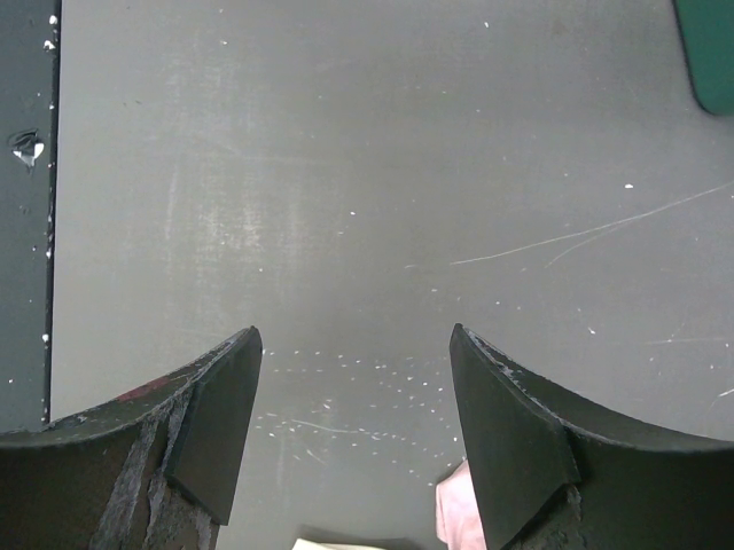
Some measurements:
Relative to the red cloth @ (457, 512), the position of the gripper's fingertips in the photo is higher.
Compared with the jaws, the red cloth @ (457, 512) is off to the right.
